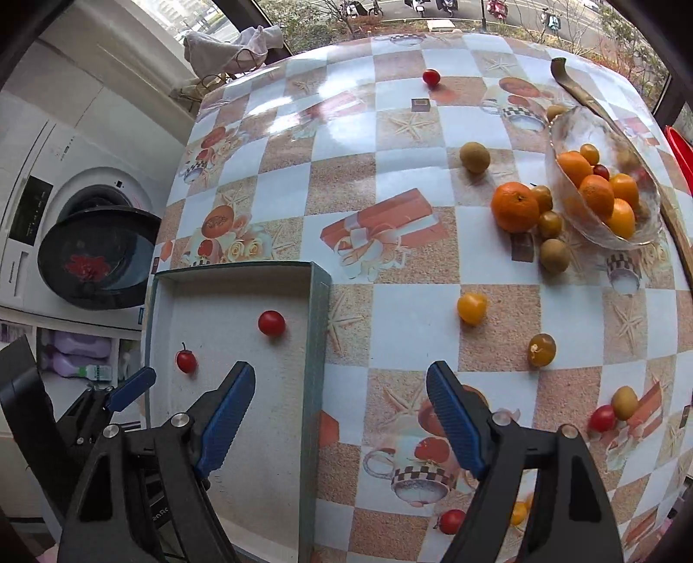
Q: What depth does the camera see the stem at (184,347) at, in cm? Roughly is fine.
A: about 25 cm
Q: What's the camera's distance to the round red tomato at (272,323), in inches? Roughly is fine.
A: about 8 in
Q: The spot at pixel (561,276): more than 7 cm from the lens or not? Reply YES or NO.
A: YES
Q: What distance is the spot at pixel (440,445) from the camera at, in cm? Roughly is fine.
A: about 16 cm
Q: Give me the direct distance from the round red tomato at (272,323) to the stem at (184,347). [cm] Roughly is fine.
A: about 13 cm
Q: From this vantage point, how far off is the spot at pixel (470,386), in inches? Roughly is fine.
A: about 7 in
